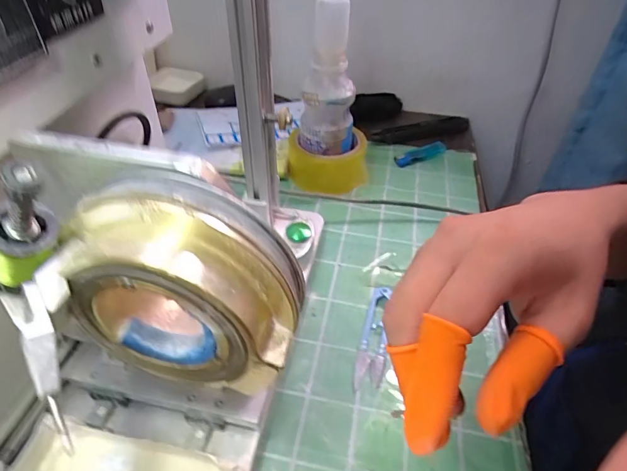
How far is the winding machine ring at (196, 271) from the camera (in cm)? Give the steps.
Edge pixels: (60, 274), (301, 274)
Real size ≈ 11.3 cm
Size in pixels = 301 − 60 = 241 px
Focal length ≈ 410 px
Distance = focal length × real size ÷ size in pixels = 410 × 11.3 ÷ 241 = 19.2 cm
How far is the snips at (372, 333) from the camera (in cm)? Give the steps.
Edge pixels: (386, 287), (371, 388)
Real size ≈ 8.9 cm
Size in pixels = √((386 − 371)² + (388 − 287)²) = 102 px
Distance = focal length × real size ÷ size in pixels = 410 × 8.9 ÷ 102 = 35.8 cm
